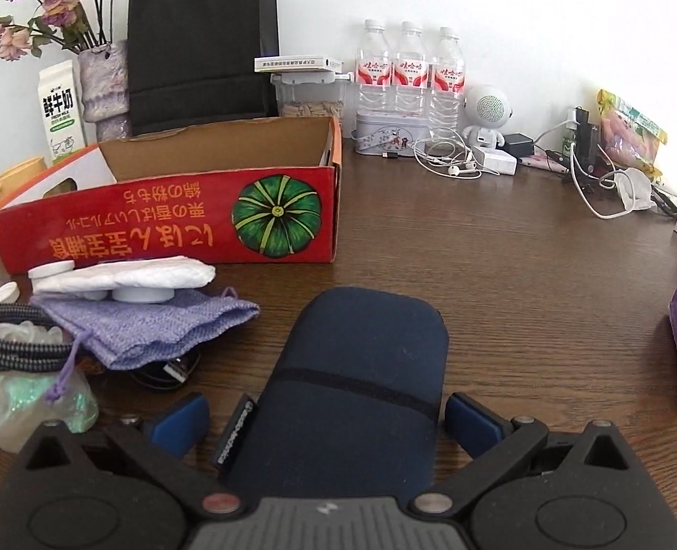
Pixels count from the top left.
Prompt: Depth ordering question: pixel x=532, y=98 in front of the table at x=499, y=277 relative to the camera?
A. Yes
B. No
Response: B

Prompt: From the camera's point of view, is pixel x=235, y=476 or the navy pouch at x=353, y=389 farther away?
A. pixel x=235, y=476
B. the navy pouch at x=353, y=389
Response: B

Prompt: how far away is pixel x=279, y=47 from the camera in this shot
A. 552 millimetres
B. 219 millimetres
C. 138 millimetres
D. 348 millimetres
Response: A

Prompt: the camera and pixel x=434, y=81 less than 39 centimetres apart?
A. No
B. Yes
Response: A

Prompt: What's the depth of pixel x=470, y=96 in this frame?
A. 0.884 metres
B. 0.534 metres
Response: B

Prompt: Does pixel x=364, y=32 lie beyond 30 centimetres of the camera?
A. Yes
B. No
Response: A

